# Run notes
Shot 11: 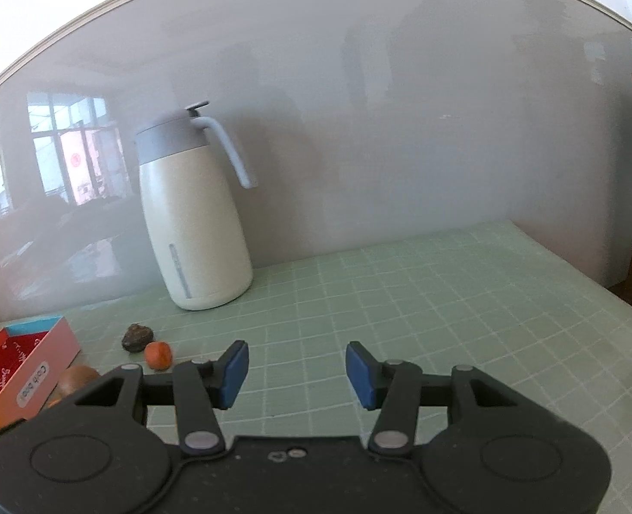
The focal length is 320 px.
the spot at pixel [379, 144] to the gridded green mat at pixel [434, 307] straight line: 11 inches
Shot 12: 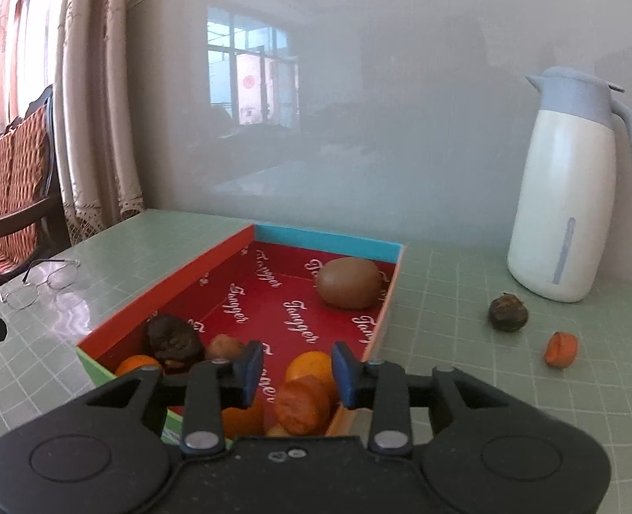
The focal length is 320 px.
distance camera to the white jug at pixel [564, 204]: 10 inches
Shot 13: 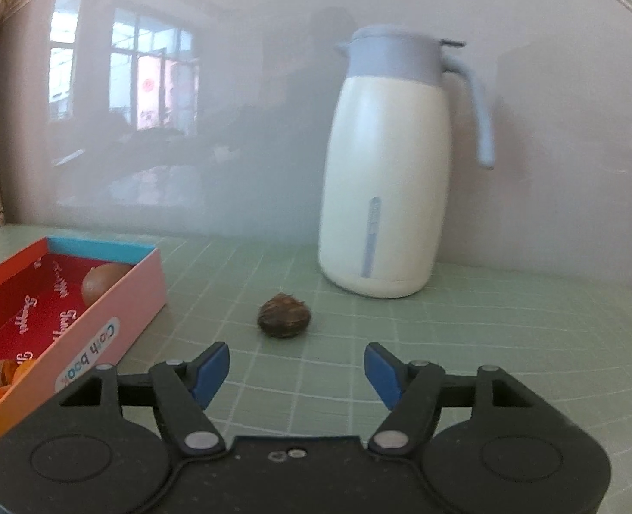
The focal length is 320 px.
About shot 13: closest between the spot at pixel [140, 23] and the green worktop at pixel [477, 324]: the green worktop at pixel [477, 324]
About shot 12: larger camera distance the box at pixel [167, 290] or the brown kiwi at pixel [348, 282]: the brown kiwi
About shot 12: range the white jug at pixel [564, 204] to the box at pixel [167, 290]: 16 inches
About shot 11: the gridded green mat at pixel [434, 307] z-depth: 13 inches
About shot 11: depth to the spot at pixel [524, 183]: 21 inches
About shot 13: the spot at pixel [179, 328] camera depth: 10 inches
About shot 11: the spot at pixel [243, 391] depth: 11 inches
